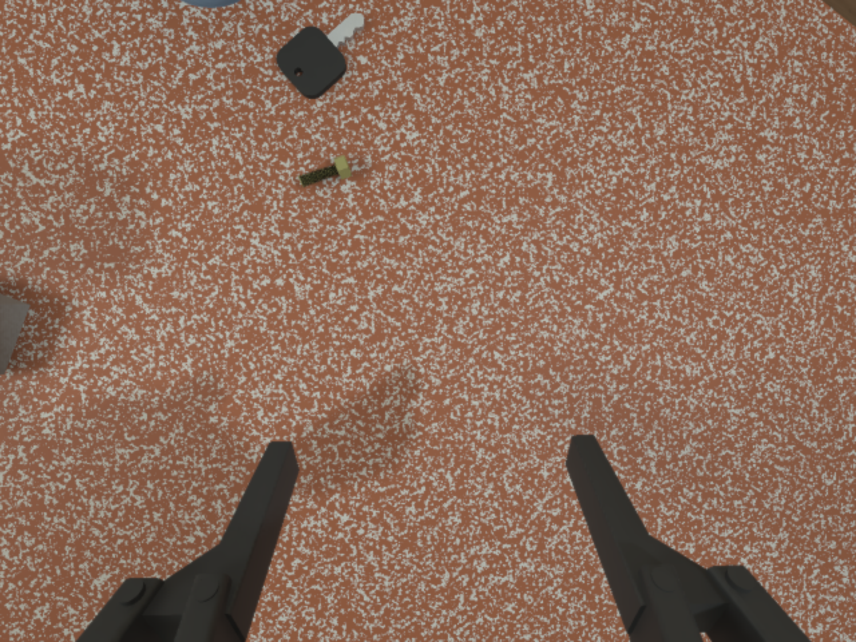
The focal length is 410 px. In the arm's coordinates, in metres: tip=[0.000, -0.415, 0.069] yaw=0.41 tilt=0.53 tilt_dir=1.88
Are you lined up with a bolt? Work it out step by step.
Bolt: pixel (327, 171)
Spot straight below the gripper: (421, 394)
Error right in the picture ≈ -0.042 m
Error up in the picture ≈ 0.107 m
Picture right, in the arm's axes = (cos(yaw), sin(yaw)) = (cos(0.41), sin(0.41)) = (0.917, 0.399)
Picture up, in the arm's axes = (-sin(yaw), cos(yaw)) = (-0.399, 0.917)
Move = error right · picture right + error up · picture up = -0.042 · (0.917, 0.399) + 0.107 · (-0.399, 0.917) = (-0.081, 0.081) m
Goal = tip + move = (0.000, -0.415) + (-0.081, 0.081) = (-0.081, -0.334) m
Distance to move = √((-0.081)² + 0.081²) = 0.115 m
Lined up (within 0.02 m)? 0.115 ≥ 0.02, so no
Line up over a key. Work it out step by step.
Key: pixel (317, 56)
Spot straight below the gripper: (421, 394)
Error right in the picture ≈ -0.045 m
Error up in the picture ≈ 0.162 m
Picture right, in the arm's axes = (cos(yaw), sin(yaw)) = (cos(0.41), sin(0.41)) = (0.917, 0.399)
Picture up, in the arm's axes = (-sin(yaw), cos(yaw)) = (-0.399, 0.917)
Move = error right · picture right + error up · picture up = -0.045 · (0.917, 0.399) + 0.162 · (-0.399, 0.917) = (-0.106, 0.131) m
Goal = tip + move = (0.000, -0.415) + (-0.106, 0.131) = (-0.106, -0.284) m
Distance to move = √((-0.106)² + 0.131²) = 0.169 m
Lined up before the move (within 0.02 m)? 0.169 ≥ 0.02, so no
